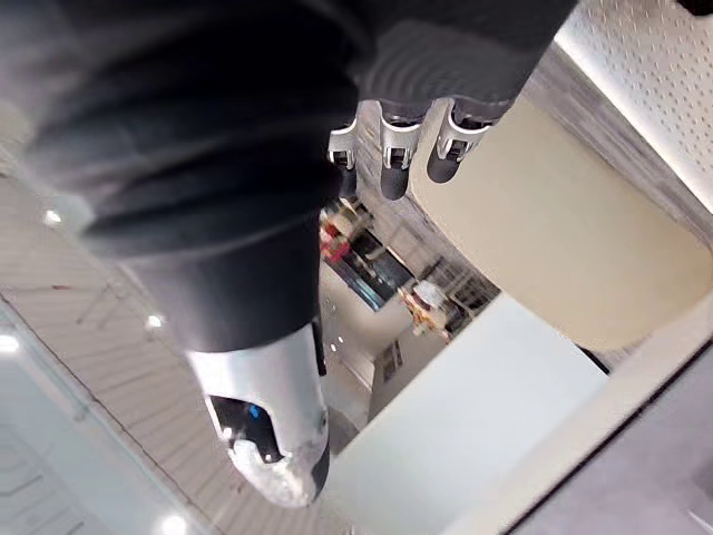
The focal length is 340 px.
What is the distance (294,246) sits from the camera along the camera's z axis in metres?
0.057

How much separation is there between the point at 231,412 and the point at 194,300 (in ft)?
0.084

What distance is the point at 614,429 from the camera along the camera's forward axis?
0.476m

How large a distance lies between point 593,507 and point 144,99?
26.94 inches

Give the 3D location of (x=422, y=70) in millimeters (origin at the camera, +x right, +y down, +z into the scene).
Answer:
(18, -51, 81)

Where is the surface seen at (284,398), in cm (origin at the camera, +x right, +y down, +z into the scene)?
(-1.3, 2.4, 6.7)

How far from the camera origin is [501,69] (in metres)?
0.086

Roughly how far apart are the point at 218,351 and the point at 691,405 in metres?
0.672

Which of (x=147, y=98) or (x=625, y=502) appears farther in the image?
(x=625, y=502)

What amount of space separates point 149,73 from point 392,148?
0.137 m

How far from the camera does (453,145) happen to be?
16.3 cm

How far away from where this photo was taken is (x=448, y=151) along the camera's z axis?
16.9 centimetres

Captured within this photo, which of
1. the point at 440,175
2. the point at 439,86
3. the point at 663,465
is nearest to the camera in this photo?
the point at 439,86

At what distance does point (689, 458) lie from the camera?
0.463m

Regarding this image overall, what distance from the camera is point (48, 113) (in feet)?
0.144

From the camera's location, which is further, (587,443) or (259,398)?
(587,443)

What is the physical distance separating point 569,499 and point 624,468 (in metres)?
0.090

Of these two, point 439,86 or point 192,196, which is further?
point 439,86

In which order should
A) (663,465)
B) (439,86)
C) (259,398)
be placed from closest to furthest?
(259,398) → (439,86) → (663,465)

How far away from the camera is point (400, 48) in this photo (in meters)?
0.072

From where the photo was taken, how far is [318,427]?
79mm

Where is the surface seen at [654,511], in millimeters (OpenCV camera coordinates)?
(446, 336, 471)
